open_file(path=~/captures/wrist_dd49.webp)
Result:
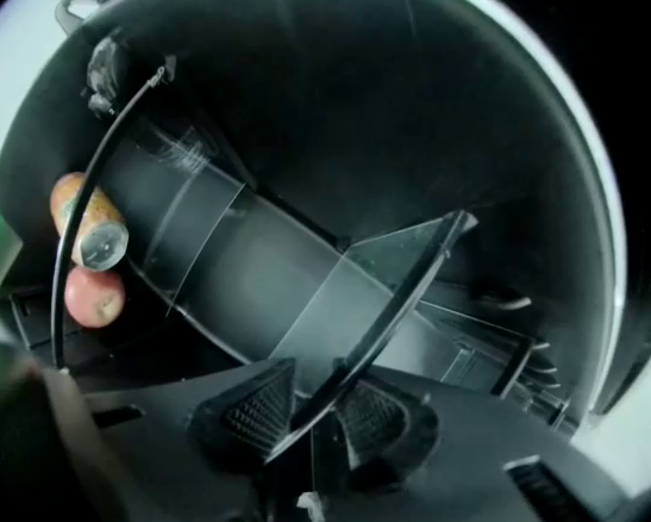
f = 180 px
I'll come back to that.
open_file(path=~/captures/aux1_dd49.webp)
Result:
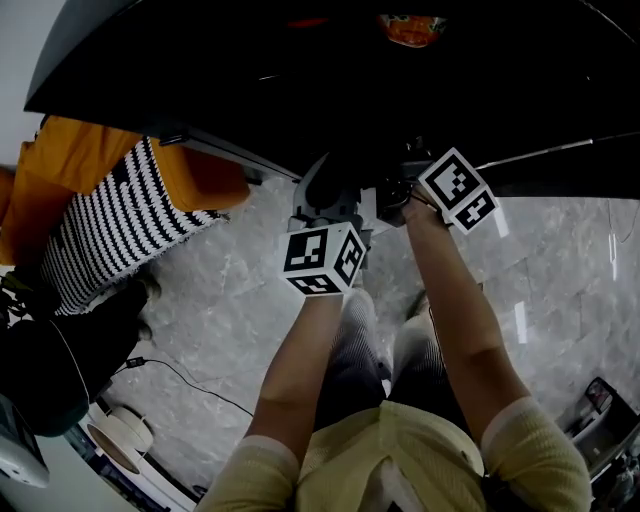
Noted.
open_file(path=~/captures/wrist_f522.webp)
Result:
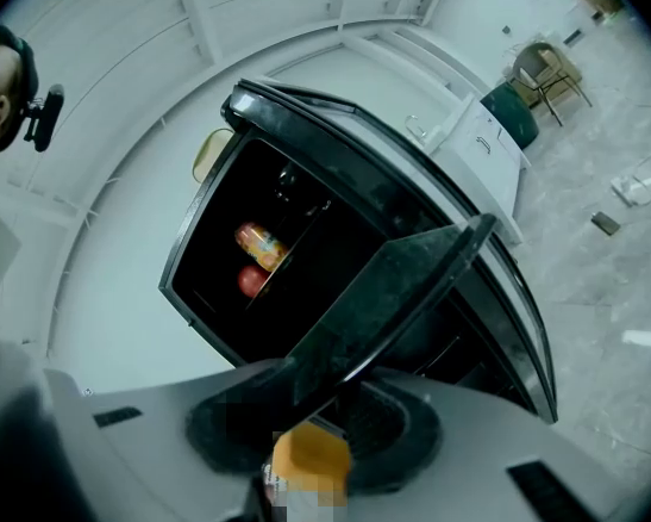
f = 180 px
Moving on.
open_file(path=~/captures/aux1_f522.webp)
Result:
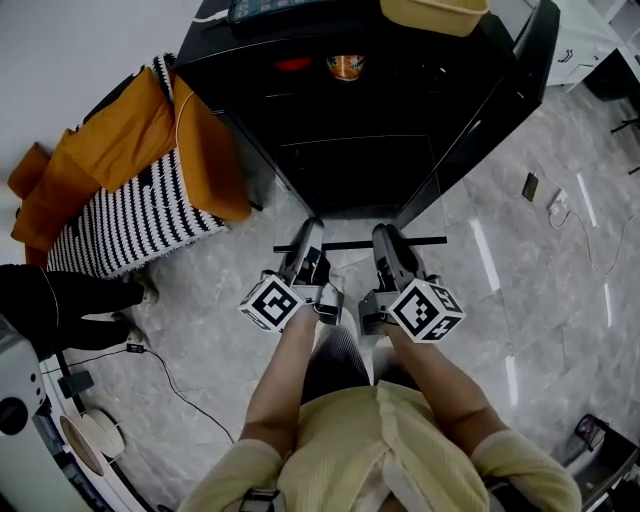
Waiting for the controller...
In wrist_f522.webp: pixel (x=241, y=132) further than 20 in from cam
No

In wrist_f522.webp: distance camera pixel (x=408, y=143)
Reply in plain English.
Pixel (x=408, y=143) sits about 15.6 in away.

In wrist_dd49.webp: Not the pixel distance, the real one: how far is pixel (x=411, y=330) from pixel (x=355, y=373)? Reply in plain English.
I'd say 12.5 in.

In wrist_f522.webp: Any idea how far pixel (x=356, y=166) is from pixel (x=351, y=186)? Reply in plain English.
Looks like 0.9 in.

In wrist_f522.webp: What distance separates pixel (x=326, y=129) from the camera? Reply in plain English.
It's about 6.2 in away.

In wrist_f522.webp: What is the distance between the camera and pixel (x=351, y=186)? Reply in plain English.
Roughly 7.3 in.

